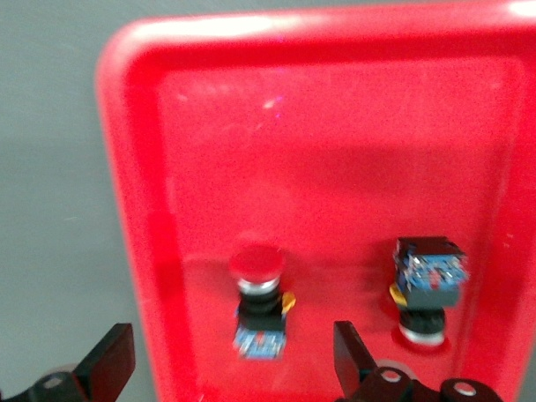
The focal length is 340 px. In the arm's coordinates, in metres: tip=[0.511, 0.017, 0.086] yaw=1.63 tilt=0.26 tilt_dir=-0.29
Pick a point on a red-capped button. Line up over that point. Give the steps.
Red-capped button: pixel (258, 264)
Spot straight below the gripper: (251, 270)
Error right in the image ~ 0.004 m
Error up in the image ~ 0.003 m
Image right, in the arm's axes = (cos(yaw), sin(yaw)) = (cos(1.63), sin(1.63)) = (-0.059, 0.998)
Image up, in the arm's axes = (-sin(yaw), cos(yaw)) = (-0.998, -0.059)
Move = error right * image right + error up * image up = 0.004 * (-0.059, 0.998) + 0.003 * (-0.998, -0.059) = (-0.003, 0.004) m
Target = tip + move = (0.511, 0.017) + (-0.003, 0.004) = (0.508, 0.021) m
Length of the move = sqrt((-0.003)**2 + 0.004**2) = 0.005 m
Lined up before moving (within 0.02 m)? 0.005 < 0.02, so yes
